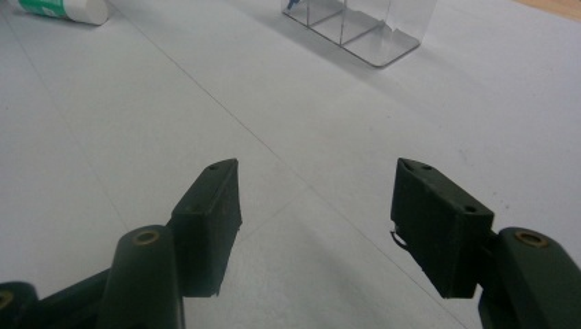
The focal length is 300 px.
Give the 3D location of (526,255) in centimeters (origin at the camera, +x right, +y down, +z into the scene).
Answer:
(4.8, 1.9, 6.0)

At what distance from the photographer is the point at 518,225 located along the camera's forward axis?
15.6cm

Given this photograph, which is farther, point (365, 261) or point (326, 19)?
point (326, 19)

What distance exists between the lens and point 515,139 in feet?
0.63

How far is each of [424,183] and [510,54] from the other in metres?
0.24

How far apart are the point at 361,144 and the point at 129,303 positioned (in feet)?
0.54

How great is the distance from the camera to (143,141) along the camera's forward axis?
19.8cm

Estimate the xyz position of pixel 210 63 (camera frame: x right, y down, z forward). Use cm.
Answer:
(-6.6, -8.3, 24.7)

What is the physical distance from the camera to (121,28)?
11.23 inches

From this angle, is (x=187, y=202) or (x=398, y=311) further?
(x=398, y=311)

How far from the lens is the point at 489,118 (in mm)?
202

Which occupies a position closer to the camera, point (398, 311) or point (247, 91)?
point (398, 311)

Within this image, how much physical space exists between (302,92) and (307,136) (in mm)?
44

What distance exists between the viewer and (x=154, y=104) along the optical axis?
8.62 inches

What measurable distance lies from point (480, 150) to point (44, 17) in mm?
410

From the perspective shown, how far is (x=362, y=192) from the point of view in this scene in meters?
0.17

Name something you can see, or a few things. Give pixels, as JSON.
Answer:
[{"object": "clear compartment holder", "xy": [356, 23]}]

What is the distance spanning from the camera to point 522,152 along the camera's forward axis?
0.18 m
